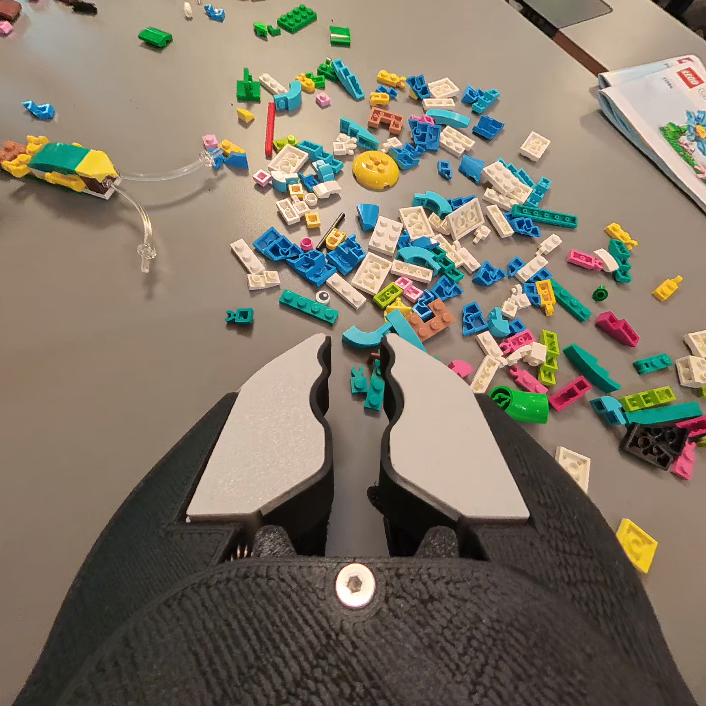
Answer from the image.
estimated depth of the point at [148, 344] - 6 inches
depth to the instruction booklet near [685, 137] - 11 inches
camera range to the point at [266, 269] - 7 inches
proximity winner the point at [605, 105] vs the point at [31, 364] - the point at [31, 364]
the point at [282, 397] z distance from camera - 4 inches
